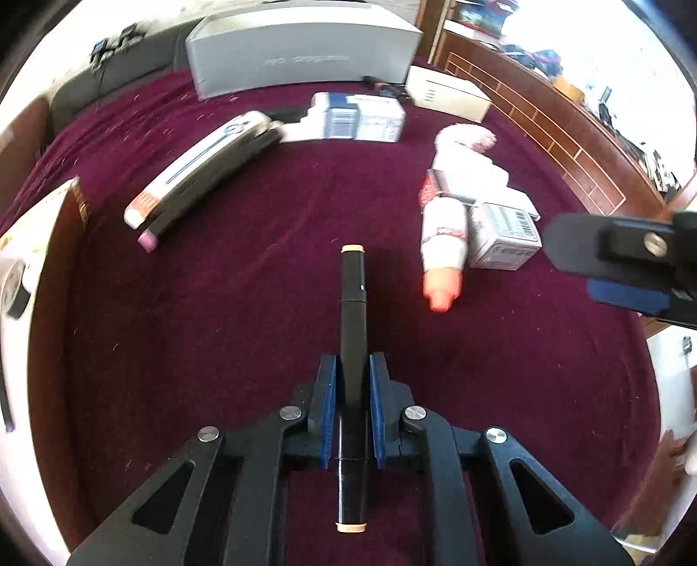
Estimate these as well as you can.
Estimate the camera's range to the surface at column 425, row 422. (Unit: meters)
Answer: 0.073 m
Depth reading at the surface at column 268, row 377? (Unit: meters)
Answer: 0.122 m
I want to know how far the surface at column 521, row 413 is from the camera. (Unit: meters)
Answer: 0.126 m
is the surface at column 392, row 246 nearer to camera compared to the surface at column 510, row 148
Answer: yes
How far does the camera sit from the surface at column 355, row 181? (Unit: meters)
Answer: 0.188 m
From this vantage point, how far off is the surface at column 512, row 208? (Unit: meters)
Answer: 0.155 m
